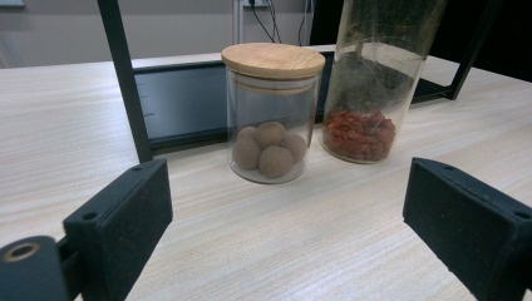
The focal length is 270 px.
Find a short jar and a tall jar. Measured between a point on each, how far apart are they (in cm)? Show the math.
Short jar: pixel (270, 113), depth ≈ 16.8 cm
Tall jar: pixel (375, 82), depth ≈ 19.5 cm
Difference in the image plane ≈ 8.1 cm
Depth difference = 19.5 − 16.8 = 2.7 cm
Total distance = √(difference in the image plane² + depth difference²) = √(8.1² + 2.7²) = 8.5 cm
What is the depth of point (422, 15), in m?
0.17
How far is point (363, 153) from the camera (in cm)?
22.3
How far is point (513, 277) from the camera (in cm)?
6.1
